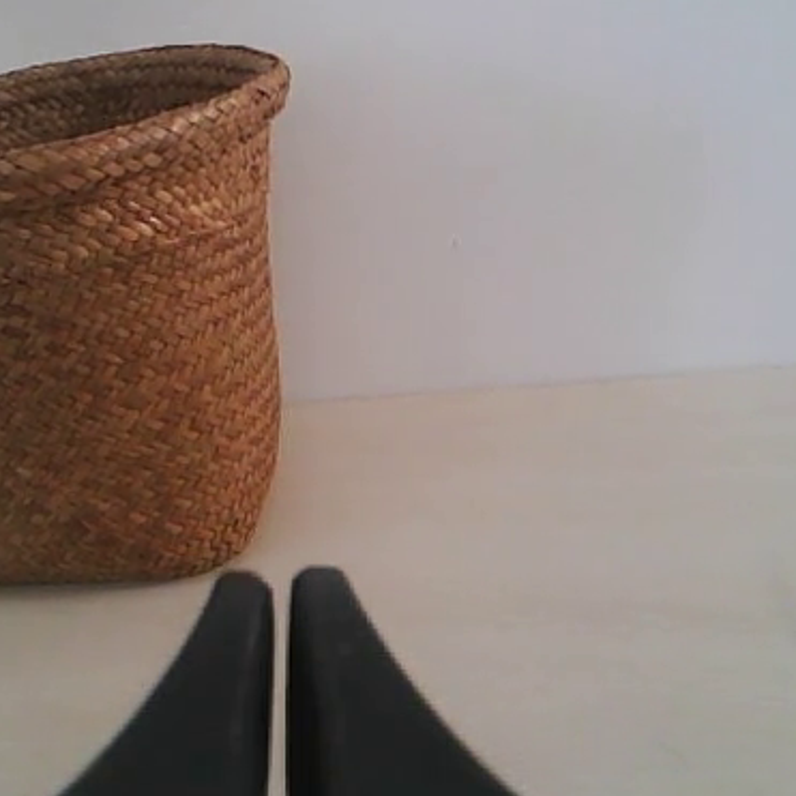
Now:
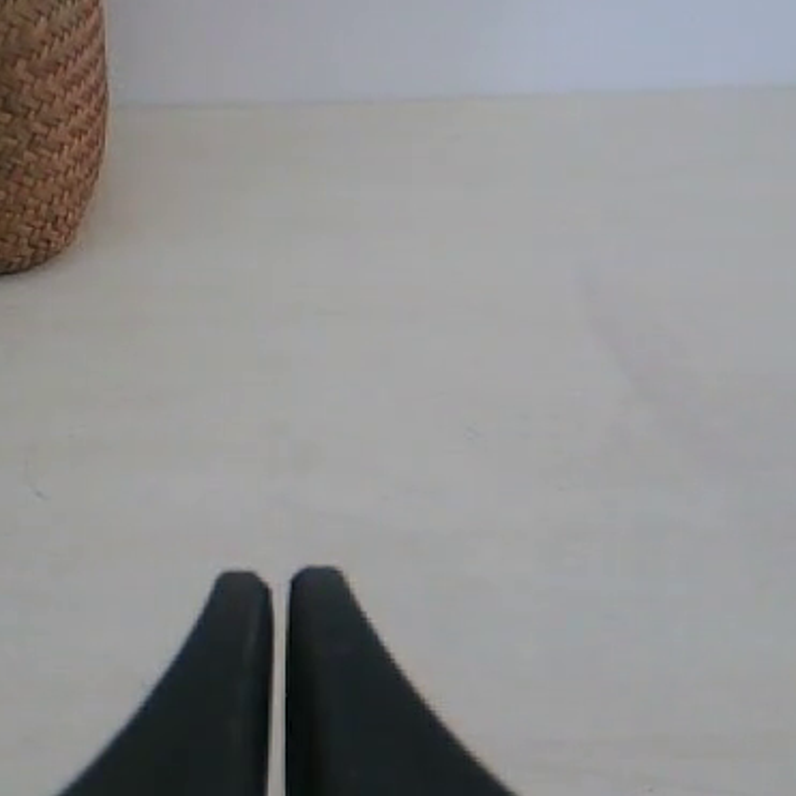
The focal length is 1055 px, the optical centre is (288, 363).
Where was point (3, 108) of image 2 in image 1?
[191, 427]
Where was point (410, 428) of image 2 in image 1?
[598, 740]
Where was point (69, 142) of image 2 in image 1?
[249, 451]
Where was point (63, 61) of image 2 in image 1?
[243, 380]
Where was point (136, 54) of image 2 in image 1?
[304, 357]
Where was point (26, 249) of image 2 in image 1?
[209, 552]
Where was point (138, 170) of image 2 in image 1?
[309, 466]
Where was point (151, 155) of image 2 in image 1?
[320, 450]
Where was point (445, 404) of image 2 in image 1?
[632, 713]
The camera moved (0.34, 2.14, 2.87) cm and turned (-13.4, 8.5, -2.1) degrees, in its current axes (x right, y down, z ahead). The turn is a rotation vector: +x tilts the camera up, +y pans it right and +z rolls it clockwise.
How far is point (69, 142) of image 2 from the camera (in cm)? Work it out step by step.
Same point in image 1: (249, 451)
Lens distortion: small
Without the rotation = (249, 451) rotated by (13.4, -8.5, 2.1) degrees = (90, 197)
Disparity in y = 197 - 142 = 55 px
Pixels from centre = 197 - 363 = -166 px
Depth = (focal length * move down - pixels from centre * move ahead) / disparity = (1055 * 2.14 - (-166) * 2.87) / 55 = (2257.7 - (-476.42)) / 55 = 2734.12 / 55 = 49.7 cm
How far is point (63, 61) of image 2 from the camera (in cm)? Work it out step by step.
Same point in image 1: (243, 380)
Lens distortion: small
Without the rotation = (243, 380) rotated by (13.4, -8.5, 2.1) degrees = (84, 122)
Disparity in y = 122 - 61 = 61 px
Pixels from centre = 122 - 363 = -241 px
Depth = (focal length * move down - pixels from centre * move ahead) / disparity = (1055 * 2.14 - (-241) * 2.87) / 61 = (2257.7 - (-691.67)) / 61 = 2949.37 / 61 = 48.4 cm
